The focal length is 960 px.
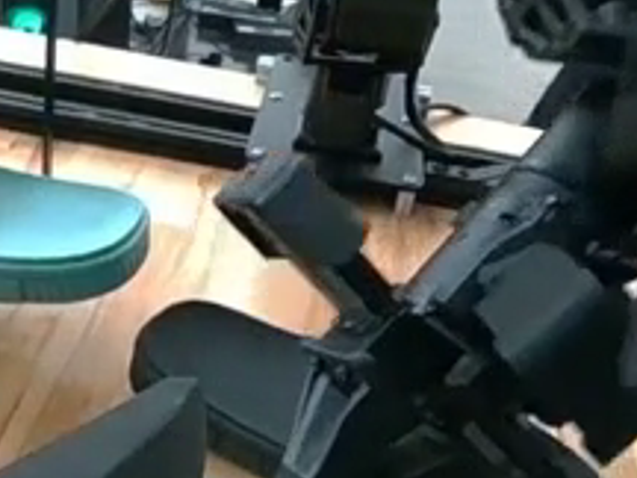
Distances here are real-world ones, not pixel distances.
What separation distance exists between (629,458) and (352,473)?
25.4cm

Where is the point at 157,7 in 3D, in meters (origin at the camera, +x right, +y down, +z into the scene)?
(-0.413, -0.607, 2.583)

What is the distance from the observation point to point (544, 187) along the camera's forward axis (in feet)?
1.001

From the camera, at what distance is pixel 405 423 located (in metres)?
0.291

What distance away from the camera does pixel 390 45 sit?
0.655 m

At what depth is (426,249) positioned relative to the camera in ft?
2.121

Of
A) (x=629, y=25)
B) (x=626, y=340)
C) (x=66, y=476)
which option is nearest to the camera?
(x=66, y=476)

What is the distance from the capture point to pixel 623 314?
0.268 m

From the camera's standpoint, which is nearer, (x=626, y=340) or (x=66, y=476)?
(x=66, y=476)

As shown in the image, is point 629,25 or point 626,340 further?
point 629,25

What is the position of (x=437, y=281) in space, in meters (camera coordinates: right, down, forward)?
(0.037, 0.013, 0.287)

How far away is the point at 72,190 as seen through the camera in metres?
0.479

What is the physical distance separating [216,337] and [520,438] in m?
0.217

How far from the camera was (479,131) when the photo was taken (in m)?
0.762

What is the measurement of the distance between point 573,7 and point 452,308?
11.5 cm

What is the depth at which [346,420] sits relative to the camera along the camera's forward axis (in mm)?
287

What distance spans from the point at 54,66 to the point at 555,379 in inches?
23.08

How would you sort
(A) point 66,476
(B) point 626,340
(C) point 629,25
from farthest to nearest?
(C) point 629,25
(B) point 626,340
(A) point 66,476

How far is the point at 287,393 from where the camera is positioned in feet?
1.477

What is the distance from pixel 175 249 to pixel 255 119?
0.546 ft

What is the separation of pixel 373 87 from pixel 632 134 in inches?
15.52

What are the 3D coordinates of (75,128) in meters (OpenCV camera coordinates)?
(-0.169, -0.078, 0.697)
